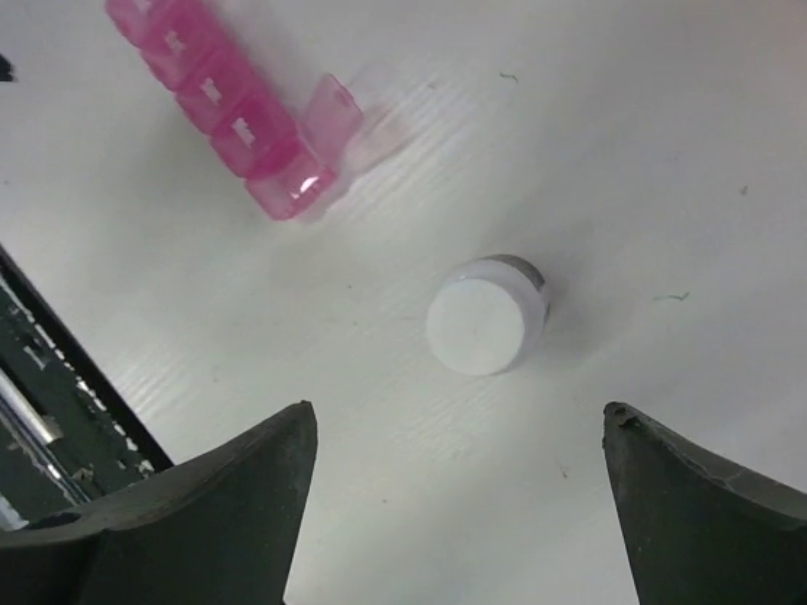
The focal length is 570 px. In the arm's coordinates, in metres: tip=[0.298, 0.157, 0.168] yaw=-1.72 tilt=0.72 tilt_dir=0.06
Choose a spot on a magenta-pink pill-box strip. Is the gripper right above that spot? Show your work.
Magenta-pink pill-box strip: at (285, 159)
Spot straight below the gripper: (492, 360)
Gap right in the image ≈ -0.115 m
Gap up in the image ≈ 0.086 m
Image right, in the arm's axes = (cos(yaw), sin(yaw)) = (cos(-1.72), sin(-1.72)) = (-0.149, -0.989)
Image up, in the arm's axes = (-sin(yaw), cos(yaw)) = (0.989, -0.149)
Move = gap right * image right + gap up * image up = -0.115 * (-0.149, -0.989) + 0.086 * (0.989, -0.149) = (0.102, 0.101) m
Target = tip + move = (0.298, 0.157) + (0.102, 0.101) = (0.400, 0.258) m
Distance to move = sqrt(0.102^2 + 0.101^2) = 0.144 m
Lined up (within 0.02 m)? 0.144 >= 0.02, so no
